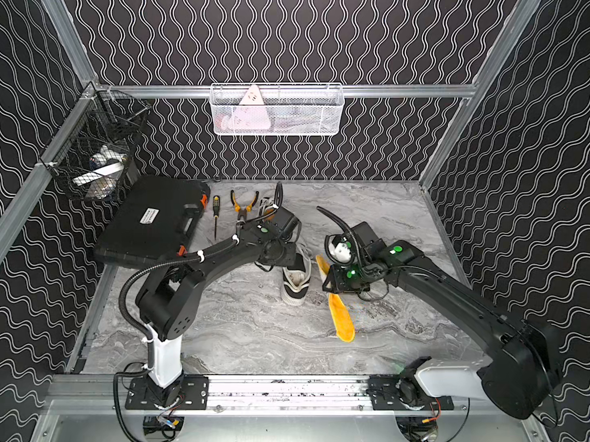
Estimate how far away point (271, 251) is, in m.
0.663
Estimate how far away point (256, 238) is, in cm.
63.8
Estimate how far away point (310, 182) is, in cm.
126.1
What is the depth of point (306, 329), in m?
0.864
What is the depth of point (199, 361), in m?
0.811
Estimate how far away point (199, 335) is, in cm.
85.1
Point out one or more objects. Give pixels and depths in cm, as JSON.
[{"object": "black plastic tool case", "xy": [151, 225], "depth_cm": 102.0}, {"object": "black yellow screwdriver", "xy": [216, 198], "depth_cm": 113.5}]
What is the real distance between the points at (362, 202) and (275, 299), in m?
0.528
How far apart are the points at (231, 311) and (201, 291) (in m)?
0.428
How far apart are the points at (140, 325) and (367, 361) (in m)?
0.607
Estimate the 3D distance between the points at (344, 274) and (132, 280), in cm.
46.1
